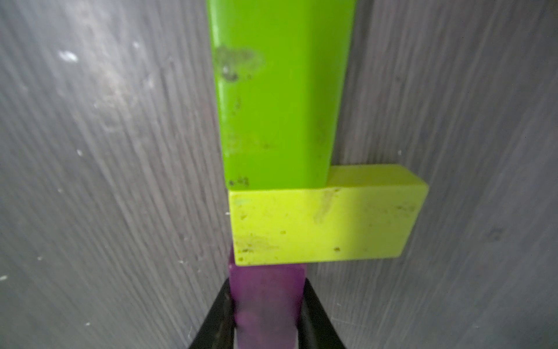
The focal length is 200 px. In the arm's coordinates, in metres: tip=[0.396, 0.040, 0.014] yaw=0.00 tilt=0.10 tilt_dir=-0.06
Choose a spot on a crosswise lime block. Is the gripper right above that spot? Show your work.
Crosswise lime block: at (323, 223)
Where the gripper would land: (271, 287)
Error right in the image: about 0.014 m
Error up in the image: about 0.049 m
Image right, in the arm's axes = (cos(yaw), sin(yaw)) = (cos(0.00), sin(0.00)) = (1.000, 0.000)
Image up, in the arm's axes = (-sin(yaw), cos(yaw)) = (0.000, 1.000)
Move = error right * image right + error up * image up = 0.014 * (1.000, 0.000) + 0.049 * (0.000, 1.000) = (0.014, 0.049) m
Goal = tip + move = (0.396, 0.040) + (0.014, 0.049) = (0.410, 0.089) m
Length of the move = sqrt(0.014^2 + 0.049^2) = 0.051 m
Lined up (within 0.02 m)? 0.051 >= 0.02, so no
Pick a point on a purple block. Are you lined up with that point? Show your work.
Purple block: at (265, 278)
Where the gripper would land: (271, 287)
Error right in the image: about -0.004 m
Error up in the image: about 0.024 m
Image right, in the arm's axes = (cos(yaw), sin(yaw)) = (cos(0.00), sin(0.00)) = (1.000, 0.000)
Image up, in the arm's axes = (-sin(yaw), cos(yaw)) = (0.000, 1.000)
Move = error right * image right + error up * image up = -0.004 * (1.000, 0.000) + 0.024 * (0.000, 1.000) = (-0.004, 0.024) m
Goal = tip + move = (0.396, 0.040) + (-0.004, 0.024) = (0.392, 0.064) m
Length of the move = sqrt((-0.004)^2 + 0.024^2) = 0.024 m
Lined up (within 0.02 m)? 0.024 >= 0.02, so no
